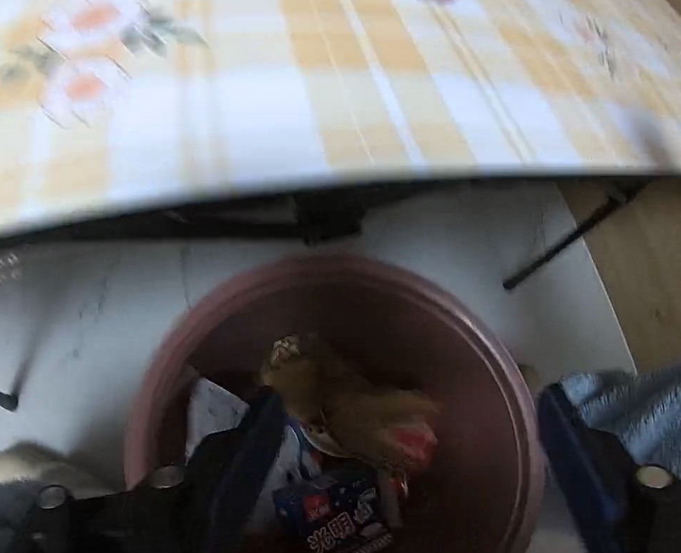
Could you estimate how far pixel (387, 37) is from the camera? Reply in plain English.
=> The distance from the camera to pixel (387, 37) is 14.3 centimeters.
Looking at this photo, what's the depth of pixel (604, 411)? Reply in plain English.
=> The z-distance from the camera to pixel (604, 411) is 31.4 centimeters.
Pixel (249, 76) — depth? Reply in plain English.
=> In this image, the depth of pixel (249, 76) is roughly 11.8 centimeters.
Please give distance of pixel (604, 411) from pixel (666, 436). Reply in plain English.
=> From pixel (604, 411) to pixel (666, 436) it is 7.9 centimeters.
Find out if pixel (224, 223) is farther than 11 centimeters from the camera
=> yes
